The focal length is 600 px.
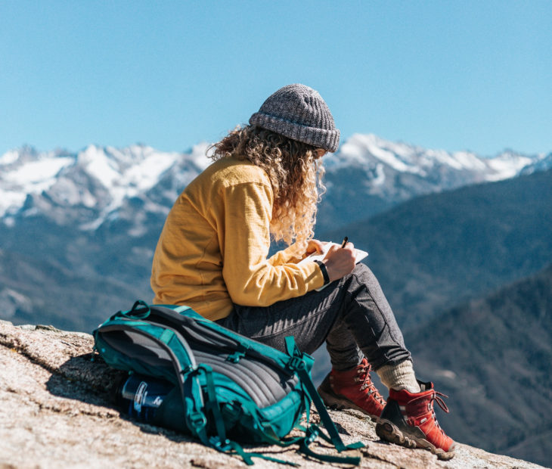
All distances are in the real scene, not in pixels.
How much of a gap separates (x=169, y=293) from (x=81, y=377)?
2.77 feet

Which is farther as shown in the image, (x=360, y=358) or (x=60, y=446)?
(x=360, y=358)

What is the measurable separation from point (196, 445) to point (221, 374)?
0.38 metres

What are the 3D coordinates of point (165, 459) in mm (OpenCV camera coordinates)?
(-536, 1088, 2896)

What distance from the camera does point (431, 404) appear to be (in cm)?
409

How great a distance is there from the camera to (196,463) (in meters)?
2.91

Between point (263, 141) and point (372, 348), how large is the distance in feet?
5.10

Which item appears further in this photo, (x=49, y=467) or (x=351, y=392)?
(x=351, y=392)

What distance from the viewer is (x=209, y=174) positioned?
12.1 feet

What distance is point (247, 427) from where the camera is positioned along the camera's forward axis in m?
3.16

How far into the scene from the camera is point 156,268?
4.02 m

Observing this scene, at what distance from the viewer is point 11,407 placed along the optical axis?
326cm

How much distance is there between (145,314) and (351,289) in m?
1.33

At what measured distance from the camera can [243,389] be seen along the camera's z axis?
128 inches

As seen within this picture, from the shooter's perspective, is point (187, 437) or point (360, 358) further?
point (360, 358)

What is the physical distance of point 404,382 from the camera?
13.1 feet

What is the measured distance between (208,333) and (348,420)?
1.85 m

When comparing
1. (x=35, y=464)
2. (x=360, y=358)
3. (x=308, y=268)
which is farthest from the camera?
(x=360, y=358)

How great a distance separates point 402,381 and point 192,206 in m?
1.81

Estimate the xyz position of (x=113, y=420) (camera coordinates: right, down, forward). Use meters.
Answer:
(-0.92, 1.05, 3.37)

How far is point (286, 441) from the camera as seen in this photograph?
354 cm

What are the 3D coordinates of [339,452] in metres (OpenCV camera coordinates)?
(0.38, 1.32, 3.62)

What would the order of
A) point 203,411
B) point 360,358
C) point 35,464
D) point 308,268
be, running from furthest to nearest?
point 360,358
point 308,268
point 203,411
point 35,464
